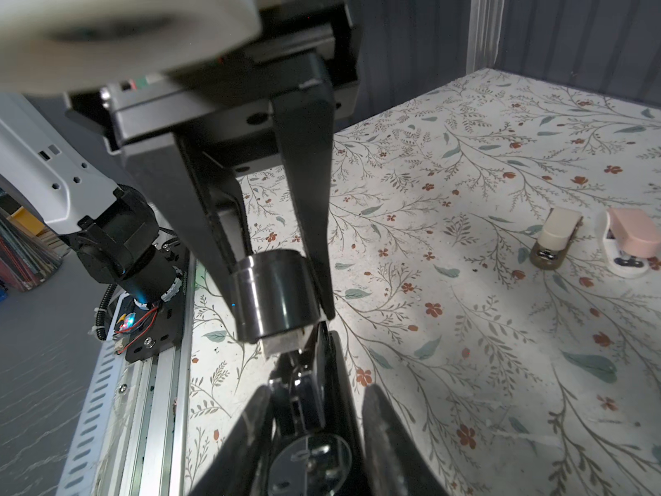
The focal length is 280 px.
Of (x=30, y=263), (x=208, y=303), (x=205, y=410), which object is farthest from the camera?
(x=30, y=263)

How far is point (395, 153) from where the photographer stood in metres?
0.503

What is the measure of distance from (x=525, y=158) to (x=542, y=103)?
0.166 meters

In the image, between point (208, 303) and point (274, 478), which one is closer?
point (274, 478)

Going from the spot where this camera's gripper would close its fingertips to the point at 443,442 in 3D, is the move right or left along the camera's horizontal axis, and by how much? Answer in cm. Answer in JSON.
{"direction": "right", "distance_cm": 9.1}

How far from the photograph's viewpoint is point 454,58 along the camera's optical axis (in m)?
0.672

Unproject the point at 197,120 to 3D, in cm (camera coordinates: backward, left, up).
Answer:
(-8.3, 4.1, 3.7)

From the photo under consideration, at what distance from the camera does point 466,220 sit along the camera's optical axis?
35.9 centimetres

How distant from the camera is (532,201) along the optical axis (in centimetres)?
35.4

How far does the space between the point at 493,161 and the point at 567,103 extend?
0.188 metres

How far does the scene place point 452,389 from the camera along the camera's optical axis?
241mm

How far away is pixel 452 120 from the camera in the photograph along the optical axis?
529 millimetres

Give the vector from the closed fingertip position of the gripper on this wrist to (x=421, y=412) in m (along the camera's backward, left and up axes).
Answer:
(-0.140, -0.079, -0.078)

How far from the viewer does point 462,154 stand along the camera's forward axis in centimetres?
45.2

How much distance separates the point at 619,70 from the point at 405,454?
2.253 feet

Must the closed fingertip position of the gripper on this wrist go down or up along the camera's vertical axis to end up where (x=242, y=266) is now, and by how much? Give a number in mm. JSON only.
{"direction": "up", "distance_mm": 43}

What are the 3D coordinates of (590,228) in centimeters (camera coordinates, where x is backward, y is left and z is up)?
(-31.0, -27.9, 2.0)

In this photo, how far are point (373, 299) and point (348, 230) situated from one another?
0.119 meters

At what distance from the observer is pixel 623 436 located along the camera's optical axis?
0.200 meters

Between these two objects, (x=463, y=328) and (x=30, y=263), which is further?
(x=30, y=263)

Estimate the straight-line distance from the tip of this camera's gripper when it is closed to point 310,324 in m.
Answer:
0.028

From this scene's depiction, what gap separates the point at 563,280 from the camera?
28.1cm

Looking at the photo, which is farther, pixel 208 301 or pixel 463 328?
pixel 208 301

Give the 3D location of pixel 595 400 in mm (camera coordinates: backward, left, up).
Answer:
(-215, -194, -105)

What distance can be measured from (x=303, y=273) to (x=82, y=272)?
0.608 metres

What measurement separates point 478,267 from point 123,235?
40.1 cm

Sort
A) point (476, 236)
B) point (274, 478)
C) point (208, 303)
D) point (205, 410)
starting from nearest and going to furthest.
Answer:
point (274, 478), point (205, 410), point (476, 236), point (208, 303)
